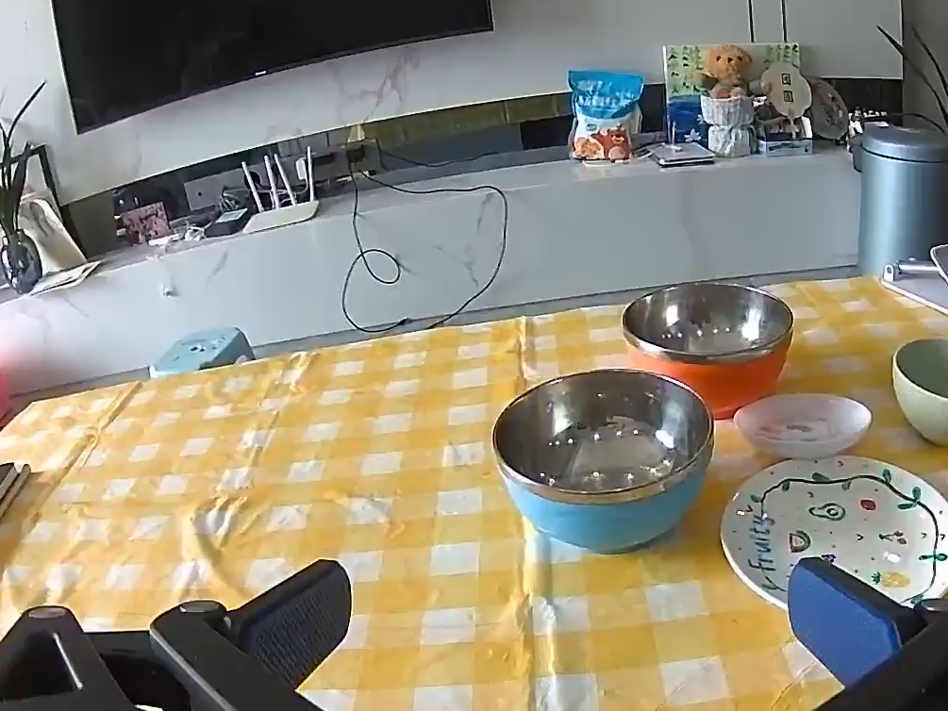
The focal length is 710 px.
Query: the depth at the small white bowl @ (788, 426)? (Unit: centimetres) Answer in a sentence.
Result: The small white bowl @ (788, 426) lies at roughly 48.3cm from the camera.
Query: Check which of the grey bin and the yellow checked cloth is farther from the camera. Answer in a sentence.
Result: Between the grey bin and the yellow checked cloth, the one lying at greater depth is the grey bin.
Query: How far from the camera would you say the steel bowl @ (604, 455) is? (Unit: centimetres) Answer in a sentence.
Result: The camera is separated from the steel bowl @ (604, 455) by 42.0cm.
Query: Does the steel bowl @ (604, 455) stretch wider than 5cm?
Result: Yes
